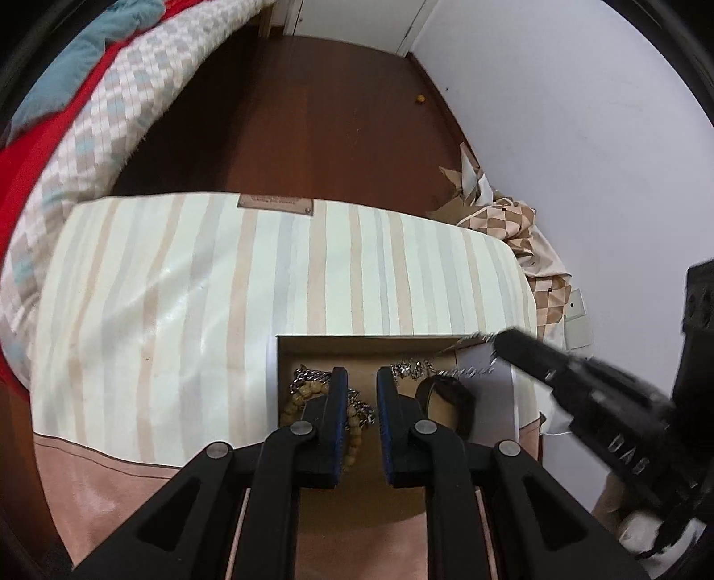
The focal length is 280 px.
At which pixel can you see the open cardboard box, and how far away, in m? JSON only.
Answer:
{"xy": [484, 393], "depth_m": 0.204}

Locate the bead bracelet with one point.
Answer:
(304, 399)

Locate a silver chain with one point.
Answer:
(473, 368)

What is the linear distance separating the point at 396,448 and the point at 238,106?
1.212m

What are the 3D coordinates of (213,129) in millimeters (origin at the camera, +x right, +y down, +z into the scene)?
(-528, -627, 737)

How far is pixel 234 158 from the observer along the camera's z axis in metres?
0.732

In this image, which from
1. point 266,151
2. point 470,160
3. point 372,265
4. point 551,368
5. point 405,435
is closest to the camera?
point 405,435

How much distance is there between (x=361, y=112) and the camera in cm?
98.9

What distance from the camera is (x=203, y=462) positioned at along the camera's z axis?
60 millimetres

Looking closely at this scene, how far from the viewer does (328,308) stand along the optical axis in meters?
0.223

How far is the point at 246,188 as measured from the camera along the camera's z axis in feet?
2.350

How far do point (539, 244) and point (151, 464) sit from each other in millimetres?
925

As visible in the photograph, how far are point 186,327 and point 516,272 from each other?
0.362 meters

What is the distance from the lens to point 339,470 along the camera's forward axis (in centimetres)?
6.8

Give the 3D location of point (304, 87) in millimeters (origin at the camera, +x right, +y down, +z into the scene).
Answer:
(-254, -984, 945)

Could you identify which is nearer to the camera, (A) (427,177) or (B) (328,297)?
(B) (328,297)

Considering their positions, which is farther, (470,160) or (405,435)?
(470,160)

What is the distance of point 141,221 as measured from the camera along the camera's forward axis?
18.7 centimetres

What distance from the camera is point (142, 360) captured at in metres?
0.159

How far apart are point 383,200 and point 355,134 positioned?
345 mm
